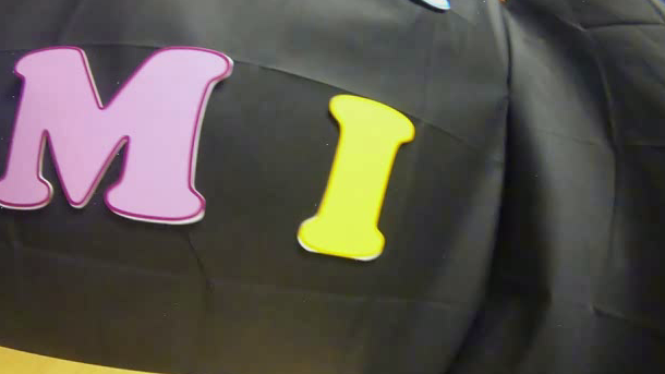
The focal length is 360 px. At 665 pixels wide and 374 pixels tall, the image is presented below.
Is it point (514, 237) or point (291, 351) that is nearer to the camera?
point (291, 351)

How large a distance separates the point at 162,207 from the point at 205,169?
0.091m

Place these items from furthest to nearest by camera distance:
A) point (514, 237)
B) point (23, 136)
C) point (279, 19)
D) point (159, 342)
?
point (514, 237)
point (279, 19)
point (159, 342)
point (23, 136)

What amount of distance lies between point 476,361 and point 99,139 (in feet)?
3.008

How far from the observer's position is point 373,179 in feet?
1.989

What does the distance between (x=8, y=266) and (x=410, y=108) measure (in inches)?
30.76

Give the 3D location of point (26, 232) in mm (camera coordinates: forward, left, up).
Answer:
(382, 470, -44)

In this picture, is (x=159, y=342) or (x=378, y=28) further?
(x=378, y=28)

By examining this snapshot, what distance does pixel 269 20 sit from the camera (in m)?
0.539

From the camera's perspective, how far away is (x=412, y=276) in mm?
659

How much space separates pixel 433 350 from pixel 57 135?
89.4 cm

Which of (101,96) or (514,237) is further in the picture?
(514,237)

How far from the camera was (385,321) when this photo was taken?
641 mm

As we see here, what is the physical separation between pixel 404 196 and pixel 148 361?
22.80 inches

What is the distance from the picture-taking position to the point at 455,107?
69.6 cm

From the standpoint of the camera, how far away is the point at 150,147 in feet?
1.512

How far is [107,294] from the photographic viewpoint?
43.7 cm

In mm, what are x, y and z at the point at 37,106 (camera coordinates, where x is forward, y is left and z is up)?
(386, 432, 188)

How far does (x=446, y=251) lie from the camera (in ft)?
2.268

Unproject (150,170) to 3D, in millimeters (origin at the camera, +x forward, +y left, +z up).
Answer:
(462, 261, 40)

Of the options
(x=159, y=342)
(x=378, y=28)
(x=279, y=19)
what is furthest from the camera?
(x=378, y=28)

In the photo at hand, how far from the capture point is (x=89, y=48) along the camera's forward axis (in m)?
0.421

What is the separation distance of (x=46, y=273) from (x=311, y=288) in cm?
45.7
